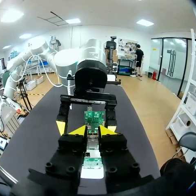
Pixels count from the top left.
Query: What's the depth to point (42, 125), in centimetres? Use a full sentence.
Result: The z-distance from the camera to point (42, 125) is 36.6 centimetres.
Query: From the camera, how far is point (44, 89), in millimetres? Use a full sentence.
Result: The distance from the camera to point (44, 89) is 2409 millimetres.
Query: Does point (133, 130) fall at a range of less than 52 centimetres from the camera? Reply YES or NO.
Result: YES
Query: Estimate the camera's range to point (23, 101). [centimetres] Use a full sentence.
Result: From where the picture was taken, point (23, 101) is about 174.3 centimetres away.
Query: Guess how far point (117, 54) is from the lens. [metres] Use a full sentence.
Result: Relative to the camera, point (117, 54) sits at a depth of 3.612 metres.
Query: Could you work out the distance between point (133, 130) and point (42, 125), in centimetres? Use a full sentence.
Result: The real-world distance between point (133, 130) and point (42, 125) is approximately 45.7 centimetres.
